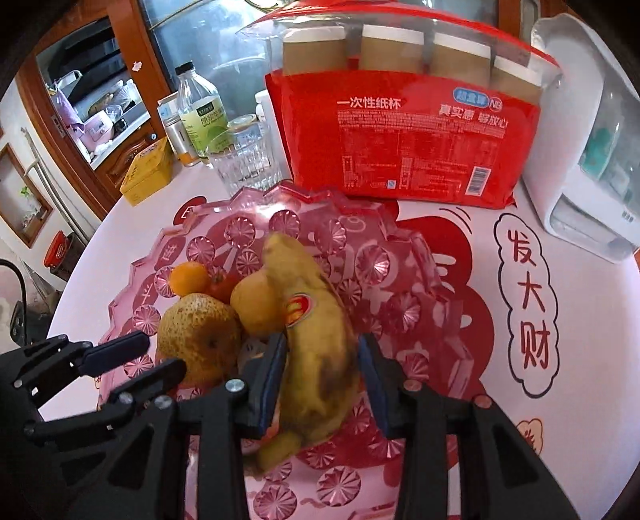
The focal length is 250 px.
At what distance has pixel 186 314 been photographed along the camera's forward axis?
0.148 metres

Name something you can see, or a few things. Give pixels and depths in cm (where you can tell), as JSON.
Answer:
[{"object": "counter", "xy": [592, 320]}, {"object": "yellow fruit", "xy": [256, 304], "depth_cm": 16.3}, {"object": "banana", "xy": [316, 340], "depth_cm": 11.1}]

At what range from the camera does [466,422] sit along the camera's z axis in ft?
0.204

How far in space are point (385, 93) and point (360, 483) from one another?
0.885 feet

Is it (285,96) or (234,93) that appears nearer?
(285,96)

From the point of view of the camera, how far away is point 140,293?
17.4 centimetres

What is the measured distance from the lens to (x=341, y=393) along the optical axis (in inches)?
4.06

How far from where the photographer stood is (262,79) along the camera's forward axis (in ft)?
0.985

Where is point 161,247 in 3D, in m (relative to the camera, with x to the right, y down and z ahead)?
(-0.145, -0.025, 0.187)

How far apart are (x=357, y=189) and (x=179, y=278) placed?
0.197m

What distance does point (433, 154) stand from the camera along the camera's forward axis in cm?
19.4

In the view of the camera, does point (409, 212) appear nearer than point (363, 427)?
No

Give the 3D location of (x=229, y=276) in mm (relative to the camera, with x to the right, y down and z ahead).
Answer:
(-77, 1, 196)

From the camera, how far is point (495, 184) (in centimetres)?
20.6

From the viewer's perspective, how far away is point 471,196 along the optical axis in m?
0.230

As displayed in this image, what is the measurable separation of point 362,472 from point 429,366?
7.4 centimetres

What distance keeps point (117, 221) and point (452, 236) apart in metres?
0.552

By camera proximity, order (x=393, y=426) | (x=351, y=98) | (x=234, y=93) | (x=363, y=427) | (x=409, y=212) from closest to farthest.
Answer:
1. (x=393, y=426)
2. (x=363, y=427)
3. (x=351, y=98)
4. (x=409, y=212)
5. (x=234, y=93)
